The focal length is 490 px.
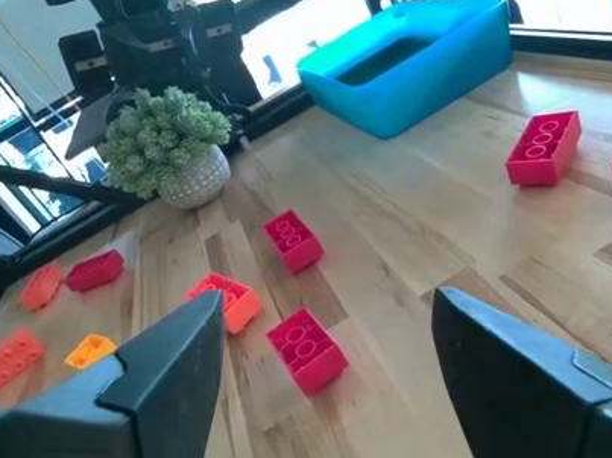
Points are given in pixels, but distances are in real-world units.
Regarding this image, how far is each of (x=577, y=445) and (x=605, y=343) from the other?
0.207m

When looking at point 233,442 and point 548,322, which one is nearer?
point 548,322

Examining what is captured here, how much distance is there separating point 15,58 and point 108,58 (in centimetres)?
265.0

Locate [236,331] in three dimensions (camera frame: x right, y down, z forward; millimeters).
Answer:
(-53, 76, 368)

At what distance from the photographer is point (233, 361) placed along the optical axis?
34.5 cm

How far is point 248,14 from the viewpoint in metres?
1.093

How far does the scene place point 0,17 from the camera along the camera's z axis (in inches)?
99.45

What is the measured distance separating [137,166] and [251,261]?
0.194 meters

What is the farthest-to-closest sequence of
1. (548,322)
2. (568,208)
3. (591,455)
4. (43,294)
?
(43,294), (568,208), (548,322), (591,455)

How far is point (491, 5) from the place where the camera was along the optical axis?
0.525 metres

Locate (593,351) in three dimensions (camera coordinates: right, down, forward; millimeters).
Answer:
(135, 58, 237)

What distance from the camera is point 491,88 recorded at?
0.501m

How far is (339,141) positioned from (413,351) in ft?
1.114

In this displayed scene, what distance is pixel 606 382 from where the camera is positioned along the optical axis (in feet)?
0.217

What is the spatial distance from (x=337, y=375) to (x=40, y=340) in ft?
1.223

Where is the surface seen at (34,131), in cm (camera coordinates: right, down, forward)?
(-168.4, -60.7, 296.2)

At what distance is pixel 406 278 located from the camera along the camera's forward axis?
330 millimetres

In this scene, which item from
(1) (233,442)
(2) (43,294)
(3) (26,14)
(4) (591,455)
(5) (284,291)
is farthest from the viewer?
(3) (26,14)

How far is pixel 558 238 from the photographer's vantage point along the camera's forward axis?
0.991ft

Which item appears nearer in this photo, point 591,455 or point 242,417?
point 591,455

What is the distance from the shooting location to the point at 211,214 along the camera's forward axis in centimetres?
57.3

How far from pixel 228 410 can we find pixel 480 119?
0.335m
